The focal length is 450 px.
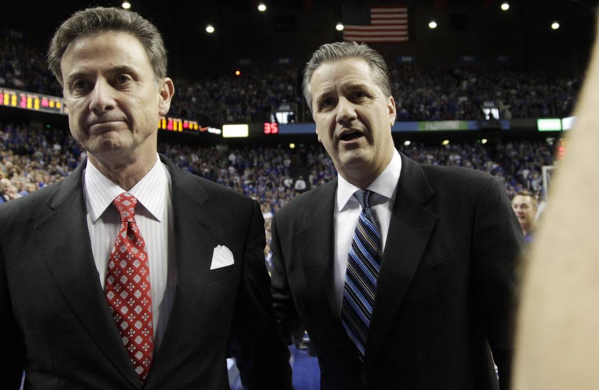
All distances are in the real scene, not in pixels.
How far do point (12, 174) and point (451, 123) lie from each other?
20581 mm

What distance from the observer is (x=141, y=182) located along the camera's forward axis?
1.78 meters

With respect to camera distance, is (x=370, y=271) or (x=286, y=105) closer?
(x=370, y=271)

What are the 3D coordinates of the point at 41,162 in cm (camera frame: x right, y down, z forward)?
(-901, -114, 1572)

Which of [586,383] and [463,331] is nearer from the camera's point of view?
[586,383]

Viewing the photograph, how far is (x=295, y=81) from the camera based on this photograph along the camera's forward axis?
1043 inches

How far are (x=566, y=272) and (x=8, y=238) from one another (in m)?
1.74

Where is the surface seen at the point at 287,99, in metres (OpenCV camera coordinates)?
(-0.68, -5.47, 25.78)

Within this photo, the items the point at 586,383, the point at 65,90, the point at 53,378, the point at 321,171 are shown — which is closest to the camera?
the point at 586,383

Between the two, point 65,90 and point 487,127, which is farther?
point 487,127

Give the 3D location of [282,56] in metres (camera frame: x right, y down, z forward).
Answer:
(-1.04, -8.39, 27.34)

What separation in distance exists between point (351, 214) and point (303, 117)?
2298 centimetres

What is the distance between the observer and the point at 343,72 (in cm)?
203

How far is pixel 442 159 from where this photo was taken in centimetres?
2394

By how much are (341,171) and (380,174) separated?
181 mm

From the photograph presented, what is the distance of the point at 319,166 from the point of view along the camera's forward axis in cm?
2330

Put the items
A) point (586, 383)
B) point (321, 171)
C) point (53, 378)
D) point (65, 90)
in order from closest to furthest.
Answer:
1. point (586, 383)
2. point (53, 378)
3. point (65, 90)
4. point (321, 171)

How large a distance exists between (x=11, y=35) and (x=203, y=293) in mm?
23548

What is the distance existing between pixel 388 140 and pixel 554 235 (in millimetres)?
1838

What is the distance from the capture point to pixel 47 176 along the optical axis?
12.3 m

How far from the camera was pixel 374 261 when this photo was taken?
1815 mm

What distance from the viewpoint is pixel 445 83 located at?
2633 centimetres

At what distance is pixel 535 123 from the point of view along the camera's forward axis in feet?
78.7
